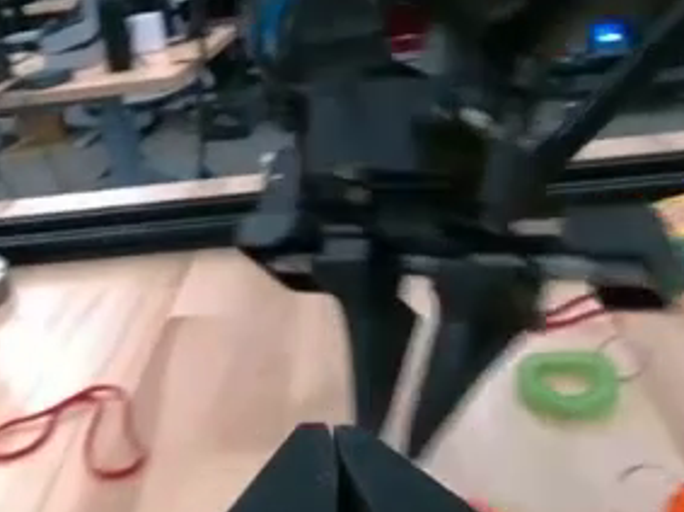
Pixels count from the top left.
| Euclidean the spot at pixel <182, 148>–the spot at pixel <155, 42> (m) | 1.16 |
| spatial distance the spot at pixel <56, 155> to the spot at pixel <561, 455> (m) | 3.40 |
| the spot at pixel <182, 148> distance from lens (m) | 3.17 |
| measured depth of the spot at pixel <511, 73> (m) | 0.31 |
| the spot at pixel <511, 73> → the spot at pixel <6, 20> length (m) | 4.74 |
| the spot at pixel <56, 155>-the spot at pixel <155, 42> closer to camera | spot at pixel <155, 42> |
